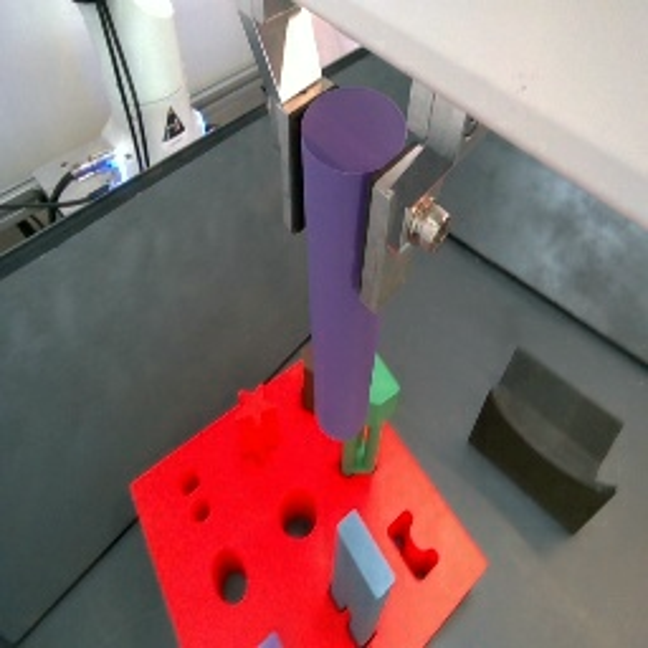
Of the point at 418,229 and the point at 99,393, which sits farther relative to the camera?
the point at 99,393

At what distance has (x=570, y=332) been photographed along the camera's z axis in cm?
53.3

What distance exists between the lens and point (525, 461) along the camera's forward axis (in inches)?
15.68

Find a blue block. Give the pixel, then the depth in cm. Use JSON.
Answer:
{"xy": [363, 565], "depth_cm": 23.7}

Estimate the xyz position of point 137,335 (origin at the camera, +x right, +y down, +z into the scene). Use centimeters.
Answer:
(-18.2, 0.7, 40.2)

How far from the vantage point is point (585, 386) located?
0.49 meters

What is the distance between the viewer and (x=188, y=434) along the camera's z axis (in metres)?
0.43

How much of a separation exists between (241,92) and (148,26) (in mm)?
501

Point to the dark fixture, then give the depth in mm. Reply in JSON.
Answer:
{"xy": [550, 436], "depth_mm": 444}

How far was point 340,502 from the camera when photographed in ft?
1.18

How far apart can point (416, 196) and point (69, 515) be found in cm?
39.3

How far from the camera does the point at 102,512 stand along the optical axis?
0.38m

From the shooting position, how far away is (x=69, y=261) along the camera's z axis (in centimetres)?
37.0

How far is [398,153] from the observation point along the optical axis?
0.12m

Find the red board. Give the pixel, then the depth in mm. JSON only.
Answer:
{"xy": [211, 497], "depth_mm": 362}

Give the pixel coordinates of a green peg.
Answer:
(375, 406)

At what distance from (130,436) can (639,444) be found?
1.829 ft

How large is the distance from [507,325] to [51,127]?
2.634 ft

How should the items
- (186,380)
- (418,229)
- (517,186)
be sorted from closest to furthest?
(418,229) < (186,380) < (517,186)

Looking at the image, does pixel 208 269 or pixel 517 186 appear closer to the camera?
pixel 208 269

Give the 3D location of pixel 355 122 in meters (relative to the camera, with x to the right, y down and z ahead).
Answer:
(0.013, -0.049, 0.126)
